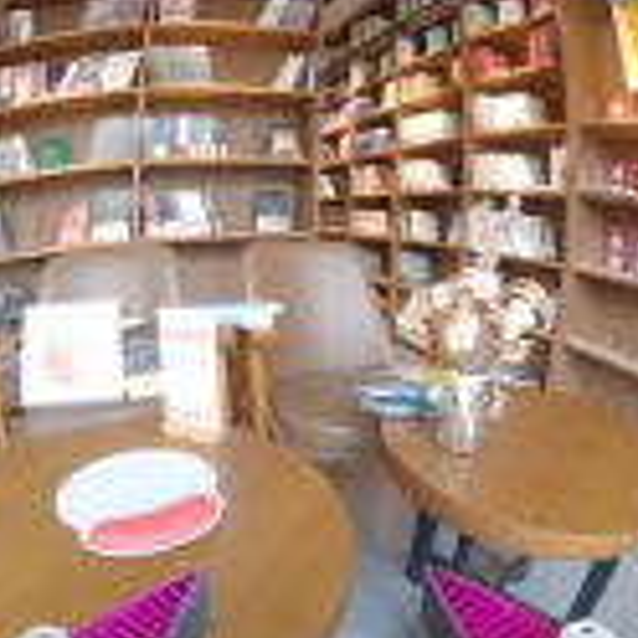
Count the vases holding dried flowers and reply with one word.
One
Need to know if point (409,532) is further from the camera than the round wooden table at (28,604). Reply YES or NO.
YES
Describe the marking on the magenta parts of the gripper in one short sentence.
The magenta parts are marked with dark parallel stripes or ridges.
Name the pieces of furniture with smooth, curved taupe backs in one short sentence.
They are chairs.
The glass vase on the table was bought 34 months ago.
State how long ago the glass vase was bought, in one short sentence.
The glass vase was bought 34 months ago.
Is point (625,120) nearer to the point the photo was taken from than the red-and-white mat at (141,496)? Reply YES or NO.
NO
